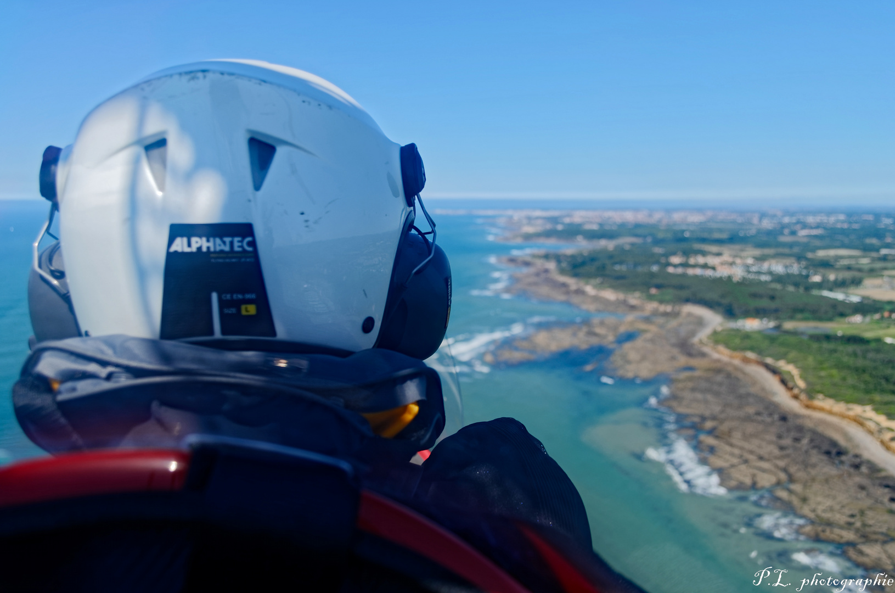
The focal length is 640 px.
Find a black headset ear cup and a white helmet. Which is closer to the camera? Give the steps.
Black headset ear cup: pixel (416, 301), depth ≈ 52.3 cm
White helmet: pixel (242, 218), depth ≈ 42.1 cm
Depths: 42.1 < 52.3
Closer to the camera: white helmet
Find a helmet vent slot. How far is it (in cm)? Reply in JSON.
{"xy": [259, 160], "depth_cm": 43.7}
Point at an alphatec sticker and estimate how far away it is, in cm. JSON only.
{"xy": [214, 283], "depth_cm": 41.8}
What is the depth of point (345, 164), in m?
0.463
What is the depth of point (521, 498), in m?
0.354
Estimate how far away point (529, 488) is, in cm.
36.2
